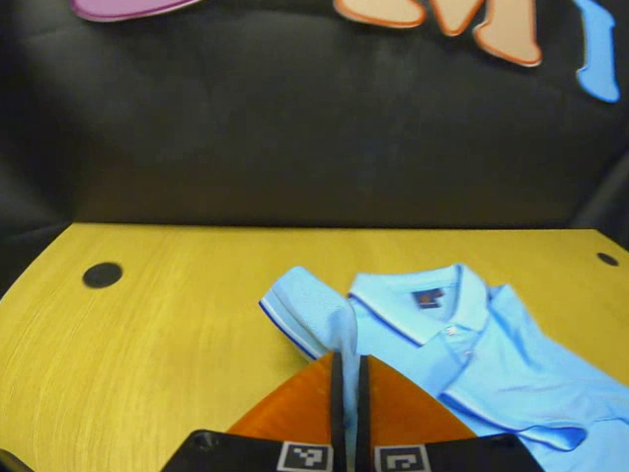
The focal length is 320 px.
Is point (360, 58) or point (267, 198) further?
point (267, 198)

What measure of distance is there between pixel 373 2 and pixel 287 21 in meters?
0.102

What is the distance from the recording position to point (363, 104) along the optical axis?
34.0 cm

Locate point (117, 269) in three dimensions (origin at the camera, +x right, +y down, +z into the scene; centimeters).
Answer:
(-23.5, 4.4, 32.0)

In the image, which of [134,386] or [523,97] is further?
[523,97]

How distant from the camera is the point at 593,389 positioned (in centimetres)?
16.2

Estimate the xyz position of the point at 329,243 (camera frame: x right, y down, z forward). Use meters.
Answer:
(0.019, 0.011, 0.411)

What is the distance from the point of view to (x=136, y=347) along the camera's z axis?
226 mm

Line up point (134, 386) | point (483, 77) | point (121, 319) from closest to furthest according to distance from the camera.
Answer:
1. point (134, 386)
2. point (121, 319)
3. point (483, 77)

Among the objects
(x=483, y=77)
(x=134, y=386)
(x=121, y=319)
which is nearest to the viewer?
(x=134, y=386)

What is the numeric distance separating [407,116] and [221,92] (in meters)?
0.224

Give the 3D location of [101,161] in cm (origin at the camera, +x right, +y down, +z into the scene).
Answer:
(-28.0, -10.6, 33.1)

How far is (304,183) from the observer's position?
0.392 metres

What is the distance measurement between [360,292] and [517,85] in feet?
1.277

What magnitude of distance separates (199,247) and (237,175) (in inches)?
4.35

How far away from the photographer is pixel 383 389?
10.4 cm

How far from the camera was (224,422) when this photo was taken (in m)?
0.175

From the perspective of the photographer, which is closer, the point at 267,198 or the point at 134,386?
the point at 134,386

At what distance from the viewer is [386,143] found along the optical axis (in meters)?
0.371

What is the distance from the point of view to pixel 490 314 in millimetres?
288

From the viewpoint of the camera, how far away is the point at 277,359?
0.232m

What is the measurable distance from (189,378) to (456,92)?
0.451 metres

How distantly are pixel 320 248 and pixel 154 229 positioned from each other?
0.236 meters
